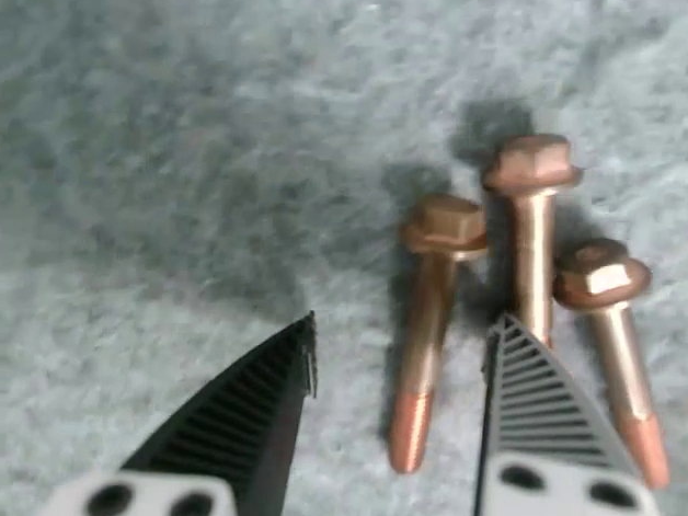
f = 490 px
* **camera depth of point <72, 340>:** 124 millimetres.
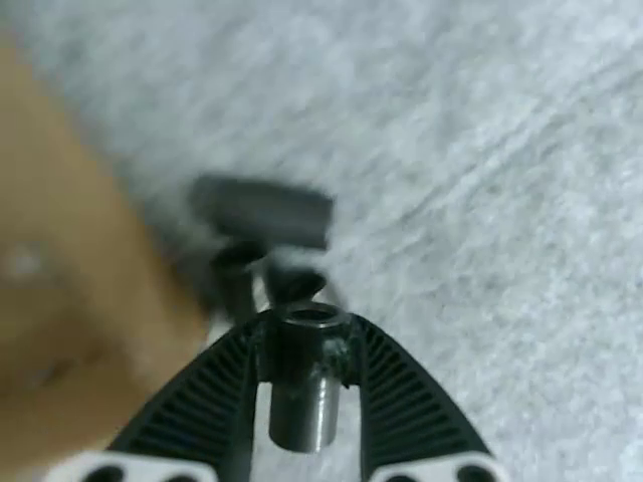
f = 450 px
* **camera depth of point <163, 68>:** 125 millimetres.
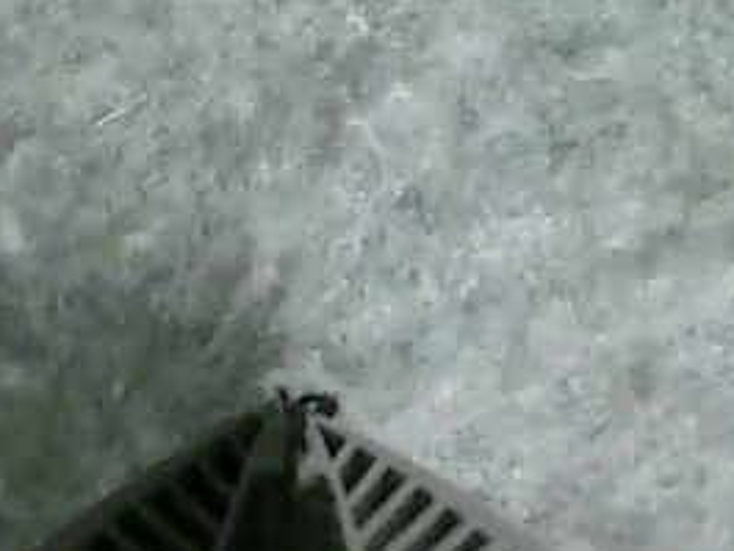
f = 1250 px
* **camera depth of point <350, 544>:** 104 millimetres.
